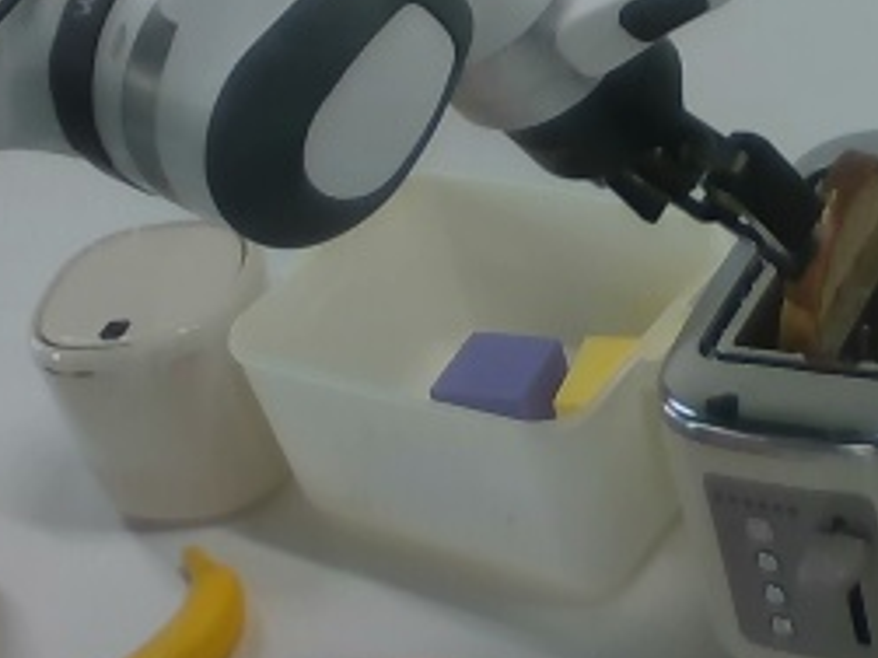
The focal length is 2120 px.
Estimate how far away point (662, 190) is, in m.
0.88
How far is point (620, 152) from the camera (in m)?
0.84
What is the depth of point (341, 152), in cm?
69.9
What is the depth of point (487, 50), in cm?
76.7
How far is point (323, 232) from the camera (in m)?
0.72
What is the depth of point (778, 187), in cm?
85.5
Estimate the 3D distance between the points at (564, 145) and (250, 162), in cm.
17.3
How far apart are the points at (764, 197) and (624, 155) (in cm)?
6.1
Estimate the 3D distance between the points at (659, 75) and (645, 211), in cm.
15.2
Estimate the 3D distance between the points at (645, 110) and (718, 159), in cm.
3.8
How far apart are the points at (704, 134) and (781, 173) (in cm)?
3.5
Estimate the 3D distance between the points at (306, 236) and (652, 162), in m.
0.19
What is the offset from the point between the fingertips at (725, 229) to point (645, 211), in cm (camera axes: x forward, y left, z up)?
1.9, 3.6, 0.8
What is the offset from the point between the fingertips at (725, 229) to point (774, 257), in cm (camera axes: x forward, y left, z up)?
-4.7, -1.7, -1.2
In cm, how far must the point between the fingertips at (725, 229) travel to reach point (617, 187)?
5.2
